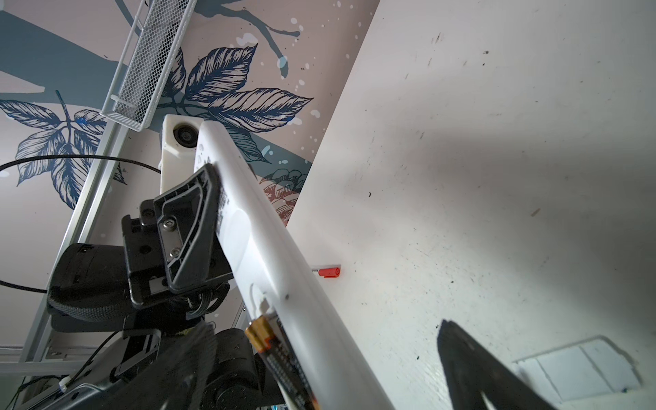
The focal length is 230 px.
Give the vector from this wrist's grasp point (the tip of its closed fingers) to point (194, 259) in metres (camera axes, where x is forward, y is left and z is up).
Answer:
(0.052, 0.083, 0.016)

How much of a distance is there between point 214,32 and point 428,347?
1.999ft

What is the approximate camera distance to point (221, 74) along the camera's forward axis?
490mm

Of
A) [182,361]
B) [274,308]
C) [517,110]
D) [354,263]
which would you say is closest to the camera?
[182,361]

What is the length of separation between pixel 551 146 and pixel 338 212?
28.2cm

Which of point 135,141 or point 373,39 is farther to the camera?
point 373,39

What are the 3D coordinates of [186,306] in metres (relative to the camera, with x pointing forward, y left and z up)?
(0.224, 0.137, -0.096)

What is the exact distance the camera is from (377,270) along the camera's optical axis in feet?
1.00

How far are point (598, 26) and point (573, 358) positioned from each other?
249 millimetres

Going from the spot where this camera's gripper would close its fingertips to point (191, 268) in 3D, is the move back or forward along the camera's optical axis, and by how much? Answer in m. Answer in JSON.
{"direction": "forward", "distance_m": 0.054}

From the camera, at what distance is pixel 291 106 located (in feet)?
1.87

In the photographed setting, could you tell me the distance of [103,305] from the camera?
18.8 cm

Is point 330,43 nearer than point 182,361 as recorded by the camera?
No

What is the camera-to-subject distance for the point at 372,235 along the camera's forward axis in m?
0.33

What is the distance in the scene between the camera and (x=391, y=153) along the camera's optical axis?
0.35 m

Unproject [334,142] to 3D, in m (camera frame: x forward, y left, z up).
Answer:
(0.499, -0.016, 0.118)

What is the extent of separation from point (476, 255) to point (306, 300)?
195mm

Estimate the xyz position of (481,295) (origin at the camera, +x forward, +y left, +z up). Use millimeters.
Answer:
(204, -137, -78)

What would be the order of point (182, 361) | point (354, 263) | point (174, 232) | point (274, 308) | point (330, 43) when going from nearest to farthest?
point (182, 361)
point (274, 308)
point (174, 232)
point (354, 263)
point (330, 43)

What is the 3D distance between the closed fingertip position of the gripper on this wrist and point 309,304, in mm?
14

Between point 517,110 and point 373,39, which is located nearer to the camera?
point 517,110

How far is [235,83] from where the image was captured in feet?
1.66

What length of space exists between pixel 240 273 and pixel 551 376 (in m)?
0.22

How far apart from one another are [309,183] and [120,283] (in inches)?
14.92

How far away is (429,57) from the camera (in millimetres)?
345

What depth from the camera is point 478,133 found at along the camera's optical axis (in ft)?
0.82

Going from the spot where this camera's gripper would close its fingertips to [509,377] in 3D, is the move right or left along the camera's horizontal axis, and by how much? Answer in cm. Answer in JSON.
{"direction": "right", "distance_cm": 5.3}
